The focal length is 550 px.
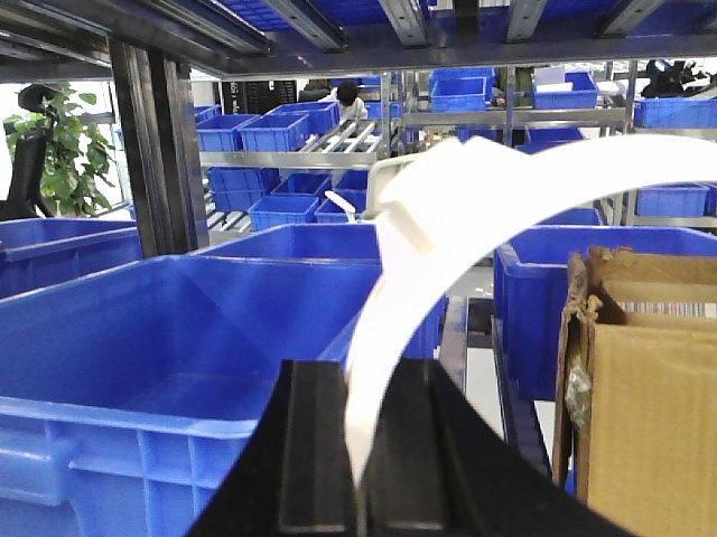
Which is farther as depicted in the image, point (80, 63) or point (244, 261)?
point (80, 63)

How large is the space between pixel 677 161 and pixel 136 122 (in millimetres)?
929

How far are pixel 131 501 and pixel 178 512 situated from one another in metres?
0.026

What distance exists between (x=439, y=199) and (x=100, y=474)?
26.0cm

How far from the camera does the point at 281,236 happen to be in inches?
42.25

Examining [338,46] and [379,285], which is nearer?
[379,285]

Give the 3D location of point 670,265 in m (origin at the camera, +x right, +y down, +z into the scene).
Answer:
(0.247, 0.013, 0.448)

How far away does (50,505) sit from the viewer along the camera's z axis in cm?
27.9

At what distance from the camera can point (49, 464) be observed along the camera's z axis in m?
0.273

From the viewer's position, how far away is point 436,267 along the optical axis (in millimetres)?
100

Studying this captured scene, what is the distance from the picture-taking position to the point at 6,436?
0.282 meters

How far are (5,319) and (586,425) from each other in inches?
18.05

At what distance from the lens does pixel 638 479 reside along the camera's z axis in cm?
33.8

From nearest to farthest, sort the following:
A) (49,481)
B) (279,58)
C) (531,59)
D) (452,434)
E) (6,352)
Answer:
1. (452,434)
2. (49,481)
3. (6,352)
4. (531,59)
5. (279,58)

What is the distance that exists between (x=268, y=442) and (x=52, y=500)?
9.91 inches

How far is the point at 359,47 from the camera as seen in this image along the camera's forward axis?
972mm

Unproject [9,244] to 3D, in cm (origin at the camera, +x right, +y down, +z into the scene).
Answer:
(-69.4, -1.1, 110.6)

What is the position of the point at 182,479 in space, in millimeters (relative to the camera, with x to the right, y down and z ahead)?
(-85, 110, 268)

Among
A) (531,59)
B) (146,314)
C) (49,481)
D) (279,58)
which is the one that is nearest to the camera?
(49,481)

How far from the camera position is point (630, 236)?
0.962 metres

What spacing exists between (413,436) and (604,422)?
292 millimetres

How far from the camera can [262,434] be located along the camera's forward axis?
92 millimetres

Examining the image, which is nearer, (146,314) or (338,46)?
(146,314)
